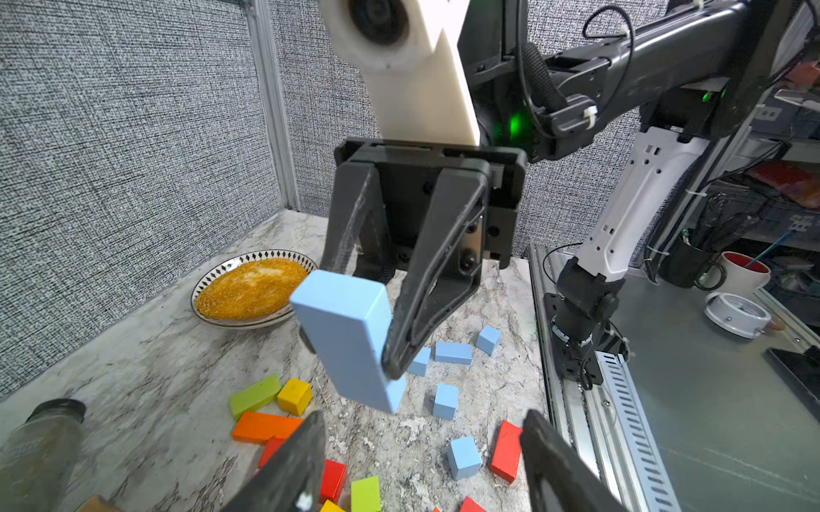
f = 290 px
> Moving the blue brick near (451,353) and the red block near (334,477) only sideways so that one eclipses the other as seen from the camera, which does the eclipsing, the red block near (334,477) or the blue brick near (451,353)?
the red block
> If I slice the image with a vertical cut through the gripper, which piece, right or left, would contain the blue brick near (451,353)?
right
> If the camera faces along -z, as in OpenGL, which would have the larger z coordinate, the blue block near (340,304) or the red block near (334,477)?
the blue block
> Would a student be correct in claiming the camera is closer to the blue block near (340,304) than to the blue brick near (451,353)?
yes
